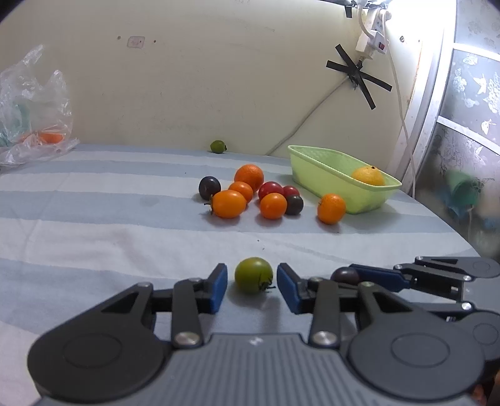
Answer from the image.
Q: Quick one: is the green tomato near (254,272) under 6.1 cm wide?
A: Yep.
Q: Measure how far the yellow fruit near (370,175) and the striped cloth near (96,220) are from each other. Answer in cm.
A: 37.8 cm.
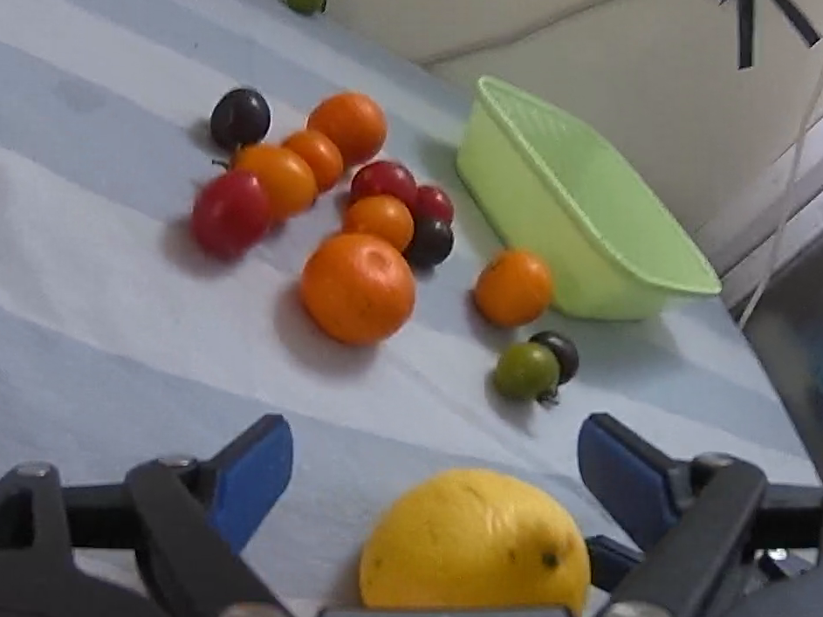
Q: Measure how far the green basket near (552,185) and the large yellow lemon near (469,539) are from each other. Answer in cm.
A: 21.9 cm.
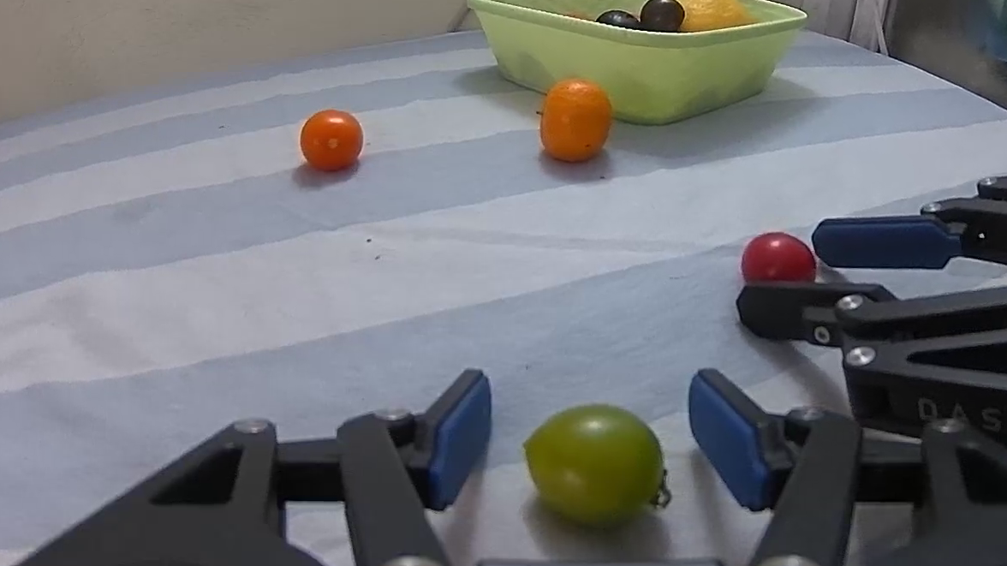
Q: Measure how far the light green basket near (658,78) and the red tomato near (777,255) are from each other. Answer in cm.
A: 13.8 cm.
